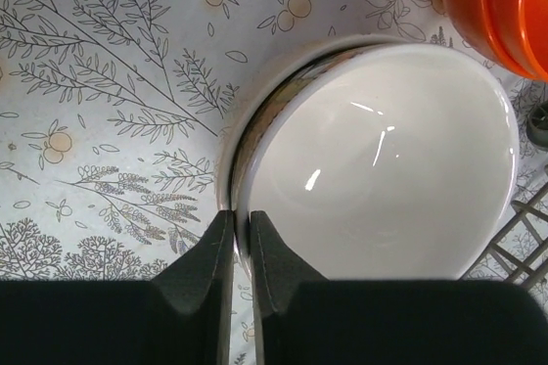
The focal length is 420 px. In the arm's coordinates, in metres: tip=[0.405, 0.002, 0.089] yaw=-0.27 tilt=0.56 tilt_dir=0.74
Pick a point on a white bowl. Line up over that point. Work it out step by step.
White bowl: at (382, 165)
Going straight down, the gripper lands at: (198, 141)
Offset right in the picture ≈ 0.078 m
Offset up in the picture ≈ -0.005 m
Picture right, in the arm's axes = (cos(yaw), sin(yaw)) = (cos(-0.27), sin(-0.27)) = (0.964, -0.267)
Picture up, in the arm's axes = (-sin(yaw), cos(yaw)) = (0.267, 0.964)
Move = offset right × picture right + offset up × picture up = 0.078 × (0.964, -0.267) + (-0.005) × (0.267, 0.964) = (0.074, -0.026) m
Goal = tip + move = (0.405, 0.002) + (0.074, -0.026) = (0.479, -0.024) m
Distance to move = √(0.074² + (-0.026)²) = 0.078 m
Lined up before the move (within 0.02 m)? 0.078 ≥ 0.02, so no
